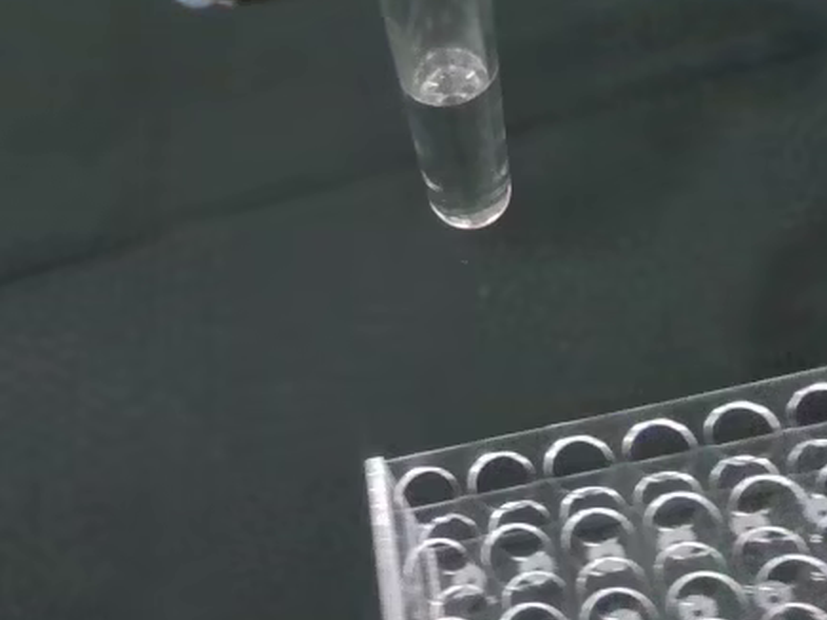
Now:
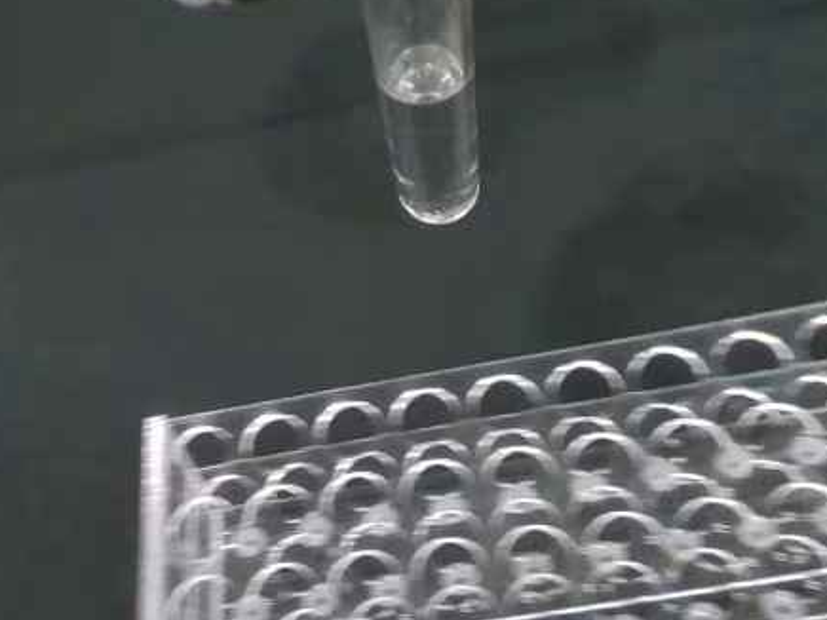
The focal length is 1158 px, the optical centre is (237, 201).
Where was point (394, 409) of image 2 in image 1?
[625, 441]
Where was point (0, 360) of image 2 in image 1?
[192, 407]
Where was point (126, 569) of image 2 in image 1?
[347, 614]
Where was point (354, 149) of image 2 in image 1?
[529, 173]
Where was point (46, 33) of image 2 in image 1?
[197, 80]
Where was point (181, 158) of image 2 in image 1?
[349, 195]
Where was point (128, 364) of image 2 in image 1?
[322, 404]
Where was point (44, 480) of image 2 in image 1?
[251, 525]
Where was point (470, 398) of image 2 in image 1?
[705, 424]
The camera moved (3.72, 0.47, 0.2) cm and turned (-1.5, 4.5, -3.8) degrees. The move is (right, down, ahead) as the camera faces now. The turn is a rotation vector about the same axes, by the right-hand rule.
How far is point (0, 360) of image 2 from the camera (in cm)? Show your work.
In image 1: (192, 407)
Lens distortion: small
Without the rotation = (192, 407) rotated by (1.5, -4.5, 3.8) degrees = (88, 371)
Parallax in x = 88 - 0 = 88 px
Pixels from centre = 88 - 237 = -149 px
Depth = (focal length × move right - pixels from centre × move ahead) / parallax = (1158 × 3.72 - (-149) × 0.2) / 88 = (4307.76 - (-29.8)) / 88 = 4337.56 / 88 = 49.3 cm
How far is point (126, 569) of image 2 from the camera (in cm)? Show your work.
In image 1: (347, 614)
Lens distortion: small
Without the rotation = (347, 614) rotated by (1.5, -4.5, 3.8) degrees = (229, 582)
Parallax in x = 229 - 126 = 103 px
Pixels from centre = 229 - 237 = -8 px
Depth = (focal length × move right - pixels from centre × move ahead) / parallax = (1158 × 3.72 - (-8) × 0.2) / 103 = (4307.76 - (-1.6)) / 103 = 4309.36 / 103 = 41.8 cm
